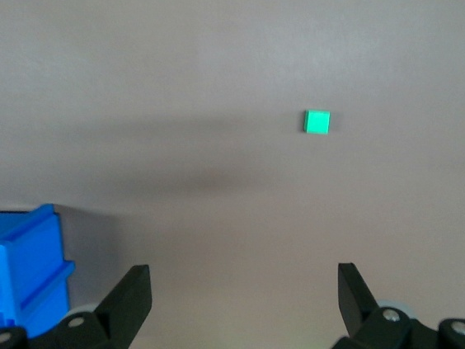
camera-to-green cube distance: 53.6 cm
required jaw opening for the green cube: 4.0 cm
